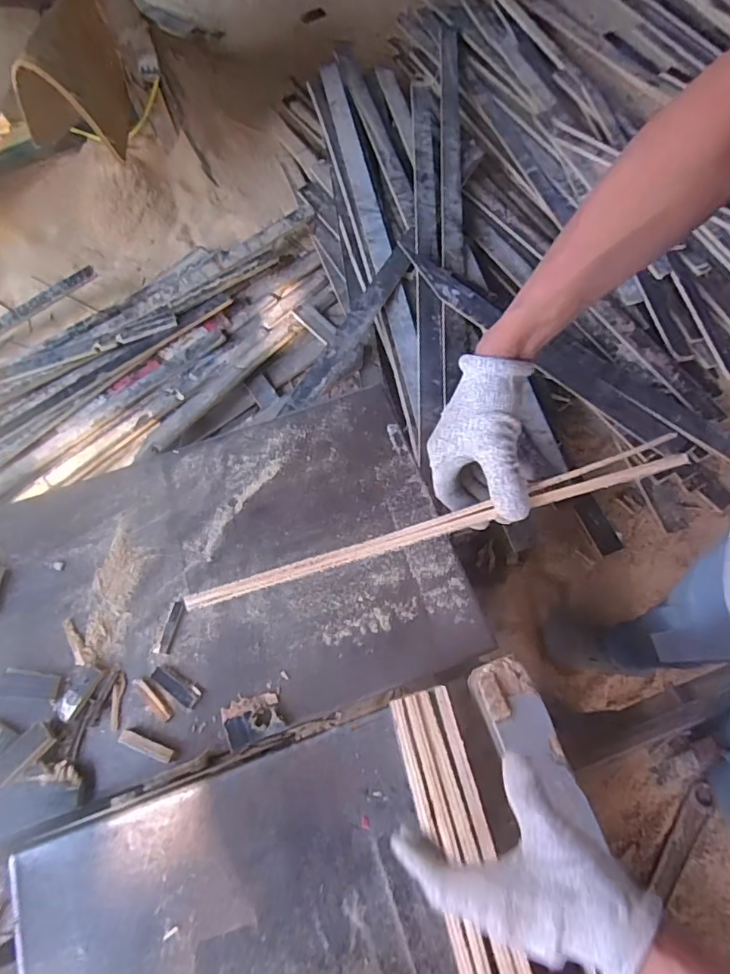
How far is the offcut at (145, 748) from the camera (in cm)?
57.2
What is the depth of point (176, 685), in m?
0.601
